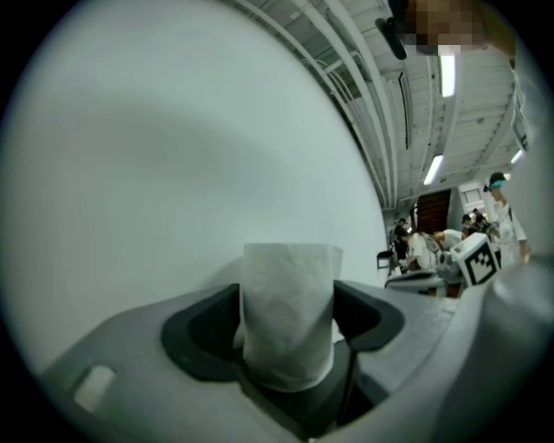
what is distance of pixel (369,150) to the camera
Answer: Pixel (369,150) is at a depth of 167.7 centimetres.
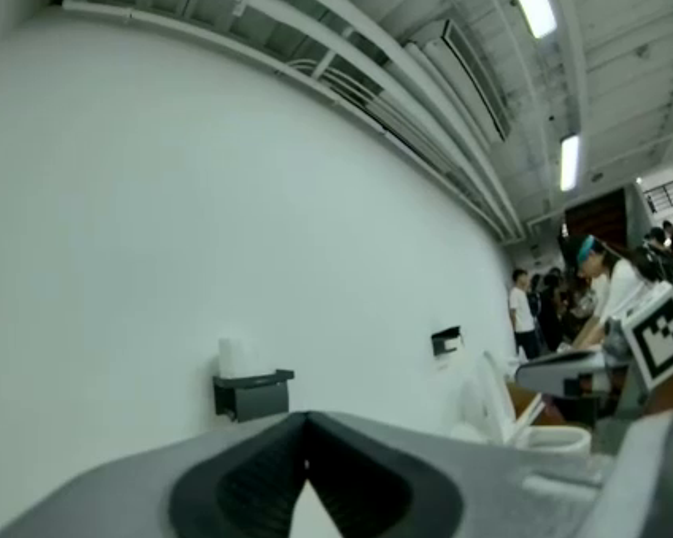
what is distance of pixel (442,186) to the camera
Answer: Pixel (442,186) is at a depth of 268.3 centimetres.
